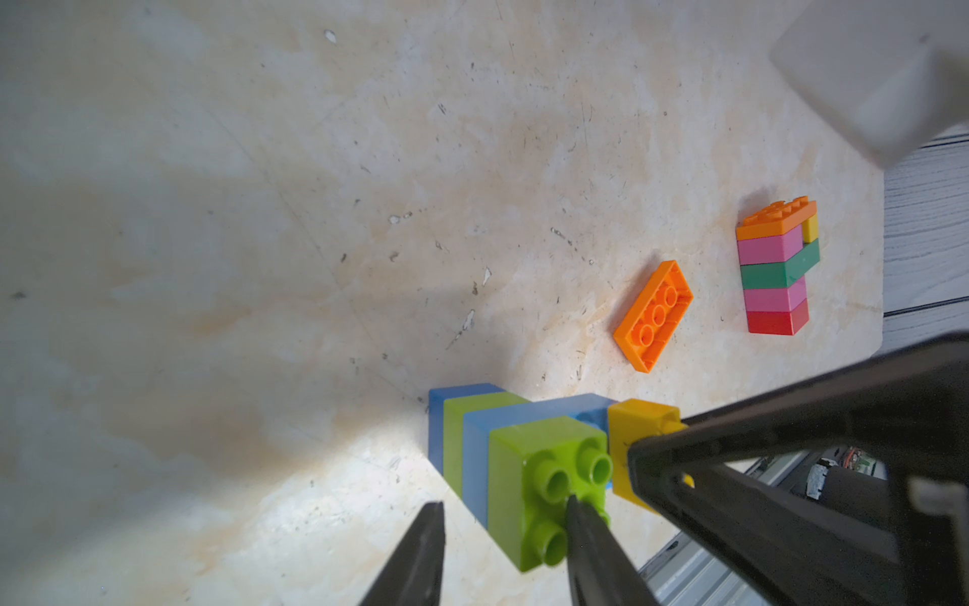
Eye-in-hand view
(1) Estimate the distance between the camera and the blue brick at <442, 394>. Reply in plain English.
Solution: That's 14.1 cm.
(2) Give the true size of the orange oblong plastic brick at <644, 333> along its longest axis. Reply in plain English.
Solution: Best guess, 6.6 cm.
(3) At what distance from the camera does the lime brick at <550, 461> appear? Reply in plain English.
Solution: Approximately 8.4 cm.
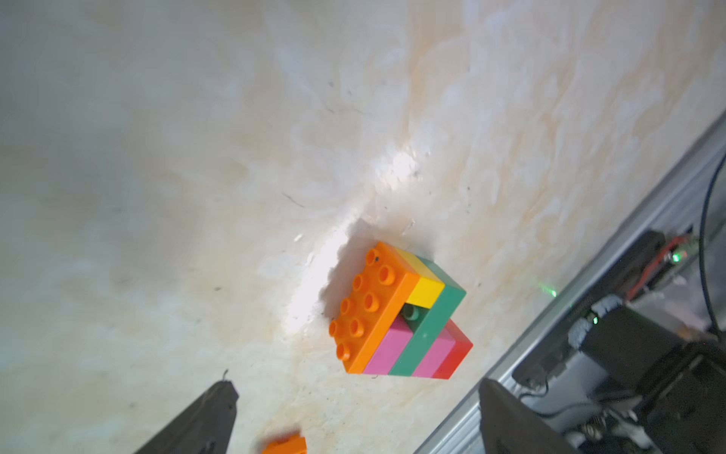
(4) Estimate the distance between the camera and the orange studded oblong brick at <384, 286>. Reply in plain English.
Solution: That's 13.3 cm.
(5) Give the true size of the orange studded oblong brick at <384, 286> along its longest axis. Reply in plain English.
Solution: Best guess, 6.4 cm.
